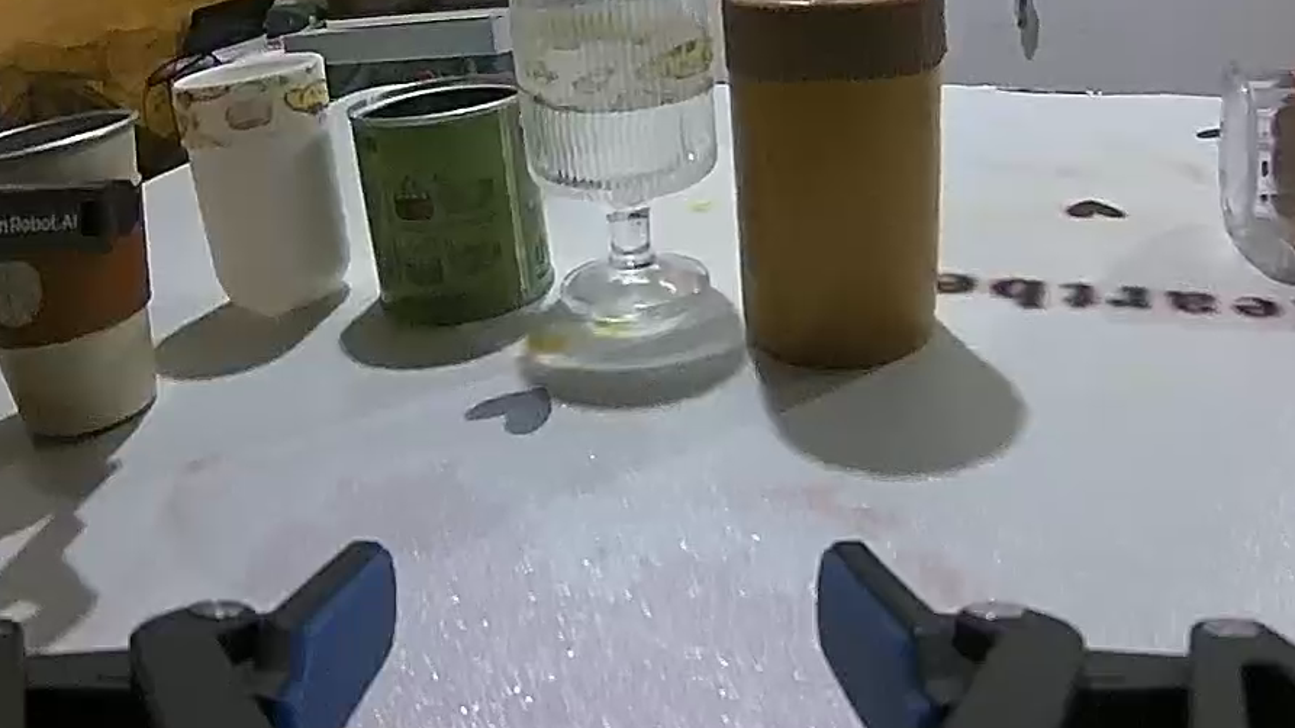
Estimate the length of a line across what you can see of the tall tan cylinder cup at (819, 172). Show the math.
True size ≈ 6.7 cm
Edge pixels: (736, 178), (940, 165)
Size in pixels = sqrt((940 - 736)^2 + (178 - 165)^2) = 204 px
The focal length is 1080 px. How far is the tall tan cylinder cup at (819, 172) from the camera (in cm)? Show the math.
Distance from the camera = focal length * true size / size in pixels = 1080 * 6.7 / 204 = 35.5 cm
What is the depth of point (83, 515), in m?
0.30
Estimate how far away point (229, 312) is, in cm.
45.8
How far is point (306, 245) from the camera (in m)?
0.43
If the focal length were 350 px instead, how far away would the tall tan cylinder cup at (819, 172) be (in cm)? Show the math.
Distance from the camera = focal length * true size / size in pixels = 350 * 6.7 / 204 = 11.5 cm
